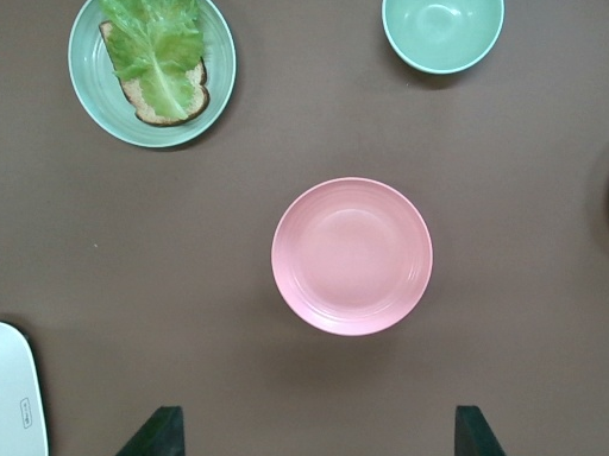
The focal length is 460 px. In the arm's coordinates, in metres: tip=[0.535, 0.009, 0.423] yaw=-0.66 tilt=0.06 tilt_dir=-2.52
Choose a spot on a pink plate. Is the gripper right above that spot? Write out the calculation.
Pink plate: pixel (351, 255)
Where the gripper would land: (348, 241)
Gap right in the picture: about 0.003 m
Gap up in the picture: about -0.019 m
Picture right, in the arm's axes = (cos(yaw), sin(yaw)) = (cos(-0.66), sin(-0.66)) = (0.790, -0.613)
Picture up, in the arm's axes = (-sin(yaw), cos(yaw)) = (0.613, 0.790)
Move = gap right * picture right + gap up * picture up = 0.003 * (0.790, -0.613) + (-0.019) * (0.613, 0.790) = (-0.009, -0.017) m
Target = tip + move = (0.535, 0.009) + (-0.009, -0.017) = (0.526, -0.008) m
Distance to move = sqrt((-0.009)^2 + (-0.017)^2) = 0.019 m
Lined up (within 0.02 m)? 0.019 < 0.02, so yes
